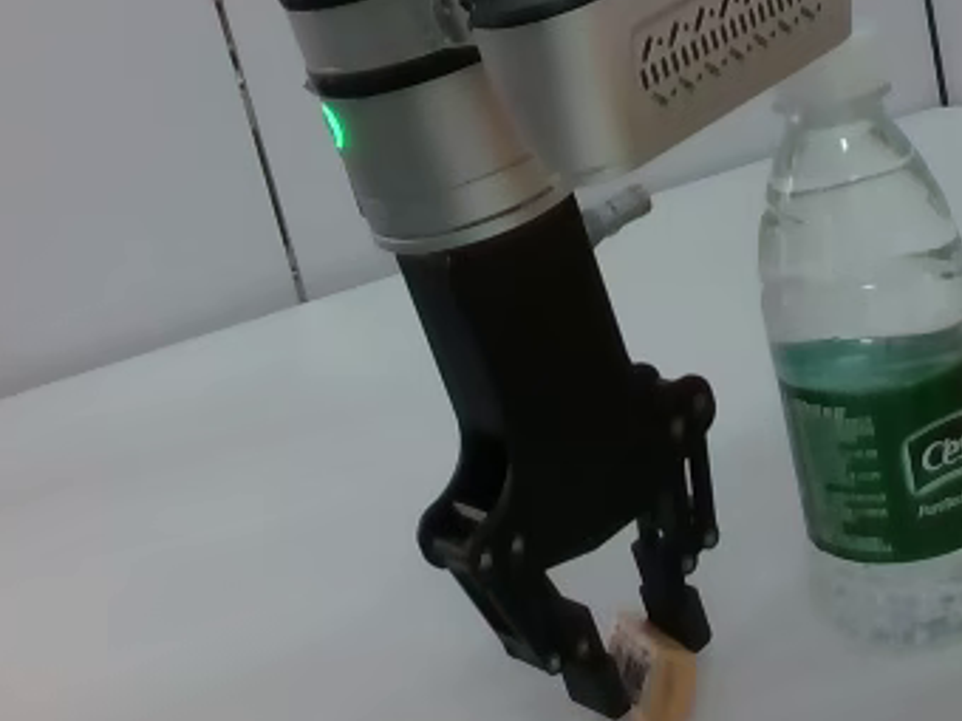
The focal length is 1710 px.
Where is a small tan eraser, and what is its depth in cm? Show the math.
Location: (660, 677)
Edges: (622, 680), (692, 656)
Size in pixels = √((692 − 622)² + (680 − 656)²) = 74 px
Actual size ≈ 2.0 cm
Distance = focal length × actual size ÷ size in pixels = 1710 × 2.0 ÷ 74 = 46.2 cm
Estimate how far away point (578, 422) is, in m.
0.43
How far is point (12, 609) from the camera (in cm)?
63.5
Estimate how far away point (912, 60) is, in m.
1.04
